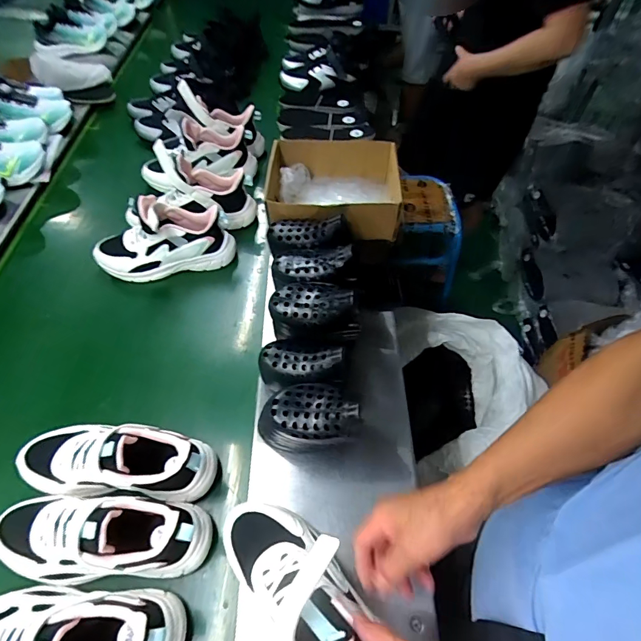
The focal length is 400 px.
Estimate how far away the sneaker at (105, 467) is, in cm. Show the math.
Edges: (16, 455), (219, 466)
Real size parallel to the image plane ≈ 27.4 cm
Apparent size = √((219 − 16)² + (466 − 455)²) = 203 px
Distance from the camera = focal length × real size ÷ apparent size = 400 × 27.4 ÷ 203 = 54.0 cm
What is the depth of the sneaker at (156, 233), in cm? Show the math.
Edges: (94, 261), (232, 235)
Real size parallel to the image plane ≈ 27.3 cm
Apparent size = √((232 − 94)² + (261 − 235)²) = 140 px
Distance from the camera = focal length × real size ÷ apparent size = 400 × 27.3 ÷ 140 = 78.0 cm
